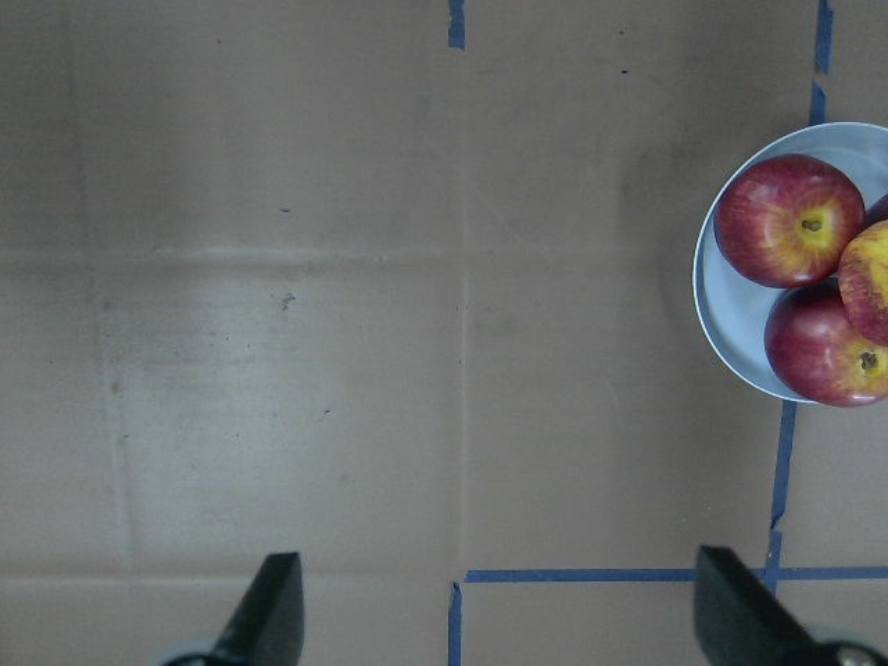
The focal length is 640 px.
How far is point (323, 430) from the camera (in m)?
0.456
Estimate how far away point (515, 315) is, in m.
0.441
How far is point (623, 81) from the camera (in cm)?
41.3
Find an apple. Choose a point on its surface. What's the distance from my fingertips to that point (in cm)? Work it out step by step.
Where the fingertips would meet: pixel (495, 569), depth: about 16.0 cm
Apple: pixel (787, 215), depth: about 36.1 cm
Forward = object depth - fingertip depth = 36.1 - 16.0 = 20.1 cm
Right of the fingertips: about 17.8 cm
Down from the fingertips: about -12.4 cm
Distance = sqrt(forward^2 + right^2 + down^2) = sqrt(20.1^2 + 17.8^2 + (-12.4)^2) = 29.6 cm
